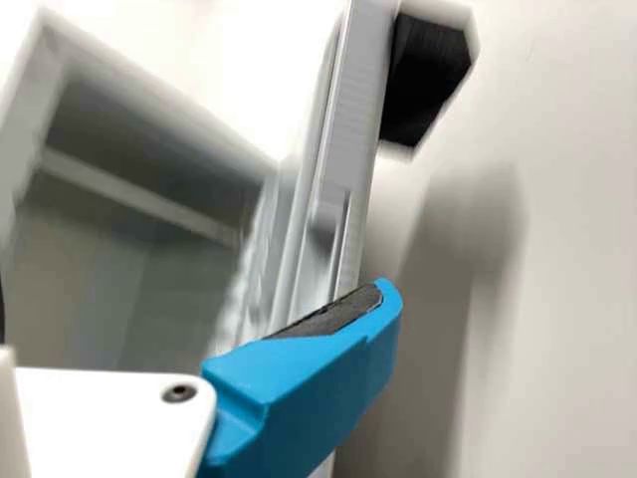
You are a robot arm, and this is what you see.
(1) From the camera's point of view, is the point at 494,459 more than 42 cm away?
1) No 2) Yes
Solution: 1)
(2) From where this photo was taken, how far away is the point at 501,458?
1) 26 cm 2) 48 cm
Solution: 1)
